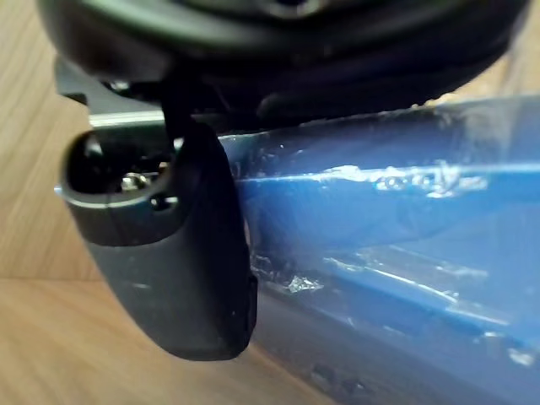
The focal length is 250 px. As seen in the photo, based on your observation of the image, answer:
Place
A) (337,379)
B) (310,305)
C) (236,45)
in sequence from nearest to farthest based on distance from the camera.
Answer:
(236,45)
(310,305)
(337,379)

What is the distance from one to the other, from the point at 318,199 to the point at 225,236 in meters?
0.03

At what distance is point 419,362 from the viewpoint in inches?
3.43

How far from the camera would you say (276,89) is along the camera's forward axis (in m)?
0.05

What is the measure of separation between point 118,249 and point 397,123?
0.215 ft

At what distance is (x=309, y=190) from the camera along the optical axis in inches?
2.50

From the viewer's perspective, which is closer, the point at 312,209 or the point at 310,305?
the point at 312,209

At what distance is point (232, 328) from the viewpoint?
0.08m

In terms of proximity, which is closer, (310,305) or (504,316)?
(504,316)

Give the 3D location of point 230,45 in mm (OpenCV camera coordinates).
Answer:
(-7, -24, 38)

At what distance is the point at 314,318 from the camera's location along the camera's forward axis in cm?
10.1

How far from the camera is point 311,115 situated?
0.191ft

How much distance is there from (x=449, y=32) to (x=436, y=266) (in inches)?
2.06

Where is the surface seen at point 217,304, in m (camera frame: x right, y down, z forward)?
(-0.016, 0.027, 0.069)

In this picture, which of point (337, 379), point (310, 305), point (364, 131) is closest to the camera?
point (364, 131)

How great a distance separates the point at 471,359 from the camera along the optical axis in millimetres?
73

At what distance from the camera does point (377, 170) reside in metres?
0.06

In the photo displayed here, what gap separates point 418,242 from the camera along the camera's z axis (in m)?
0.06

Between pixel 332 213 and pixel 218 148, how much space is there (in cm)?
3.2

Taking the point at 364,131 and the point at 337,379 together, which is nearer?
the point at 364,131

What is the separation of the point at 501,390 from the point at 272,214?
0.09 meters

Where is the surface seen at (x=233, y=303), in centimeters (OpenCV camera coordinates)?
(-1.2, 2.9, 7.5)
